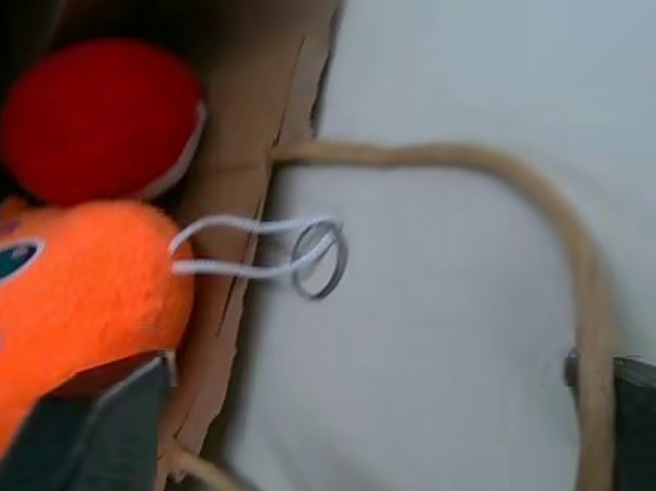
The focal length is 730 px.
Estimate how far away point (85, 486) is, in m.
0.07
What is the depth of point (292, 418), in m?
0.16
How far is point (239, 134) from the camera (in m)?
0.20
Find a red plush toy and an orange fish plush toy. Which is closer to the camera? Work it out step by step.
Red plush toy: at (99, 118), depth ~ 18.3 cm
Orange fish plush toy: at (41, 310), depth ~ 16.1 cm
Depths: 16.1 < 18.3
Answer: orange fish plush toy
